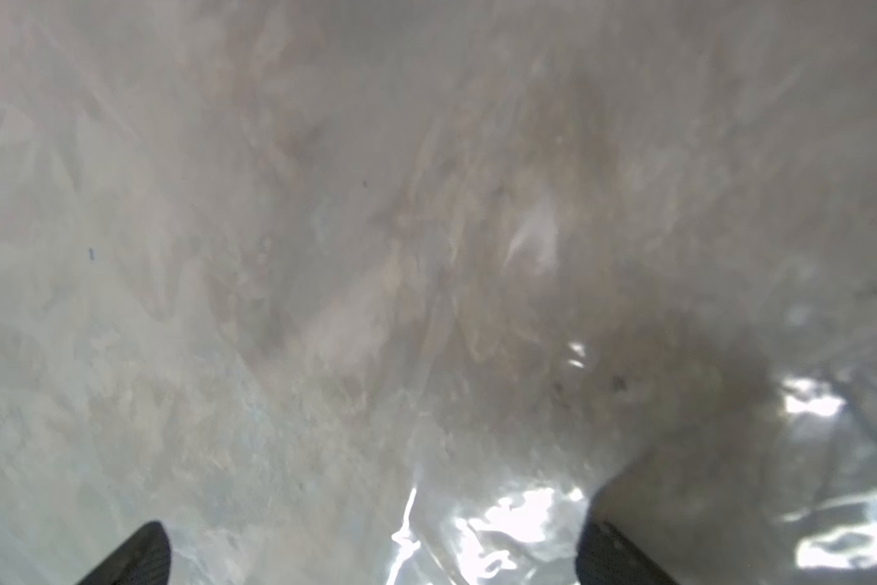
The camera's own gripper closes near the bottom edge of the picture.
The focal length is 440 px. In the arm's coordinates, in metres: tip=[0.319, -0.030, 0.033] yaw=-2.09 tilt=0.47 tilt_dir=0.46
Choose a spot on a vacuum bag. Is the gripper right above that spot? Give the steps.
Vacuum bag: pixel (232, 261)
Where the gripper would land: (411, 498)
Gap right in the image: about -0.052 m
Gap up in the image: about 0.057 m
Image right, in the arm's axes = (cos(yaw), sin(yaw)) = (cos(-2.09), sin(-2.09)) = (-0.496, -0.868)
Image up, in the arm's axes = (-sin(yaw), cos(yaw)) = (0.868, -0.496)
Move = gap right * image right + gap up * image up = -0.052 * (-0.496, -0.868) + 0.057 * (0.868, -0.496) = (0.075, 0.017) m
New position = tip + move = (0.319, -0.030) + (0.075, 0.017) = (0.394, -0.013) m
Length of the move = sqrt(0.075^2 + 0.017^2) = 0.077 m
Lined up (within 0.02 m)? 0.077 >= 0.02, so no
